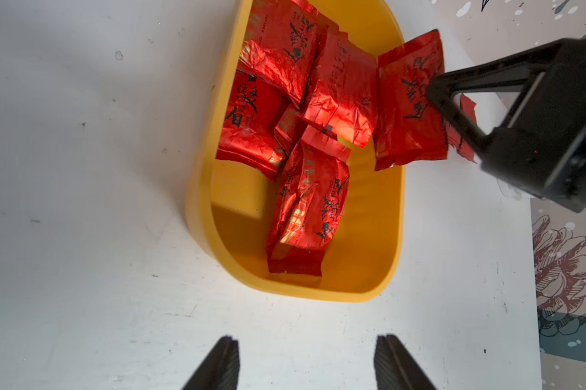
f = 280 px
you're the gripper. is the shallow yellow-orange plastic storage box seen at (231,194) less than 26 centimetres from your fingertips? Return a boolean. true
